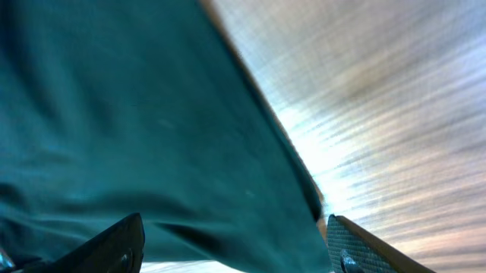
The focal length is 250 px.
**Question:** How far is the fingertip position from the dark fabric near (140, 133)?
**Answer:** 0.111 metres.

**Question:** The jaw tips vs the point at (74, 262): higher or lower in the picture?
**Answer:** Higher.

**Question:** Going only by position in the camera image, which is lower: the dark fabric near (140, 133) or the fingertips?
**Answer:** The fingertips.

